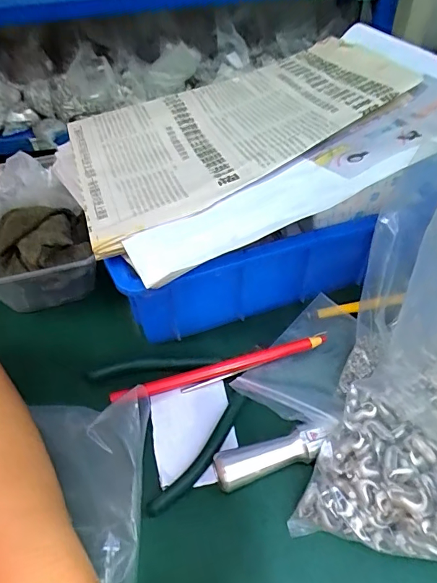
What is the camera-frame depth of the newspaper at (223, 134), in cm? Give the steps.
Edge pixels: (82, 192), (419, 80)
Real size parallel to the image plane ~ 28.5 cm
Size in pixels = sqrt((419 - 82)**2 + (192 - 80)**2) = 355 px
Focal length ~ 440 px
Distance from the camera = focal length * real size / size in pixels = 440 * 28.5 / 355 = 35.3 cm
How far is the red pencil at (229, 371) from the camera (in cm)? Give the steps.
Edge pixels: (111, 402), (326, 339)
Real size parallel to the image plane ~ 16.9 cm
Size in pixels = sqrt((326 - 111)**2 + (402 - 339)**2) = 224 px
Distance from the camera = focal length * real size / size in pixels = 440 * 16.9 / 224 = 33.2 cm
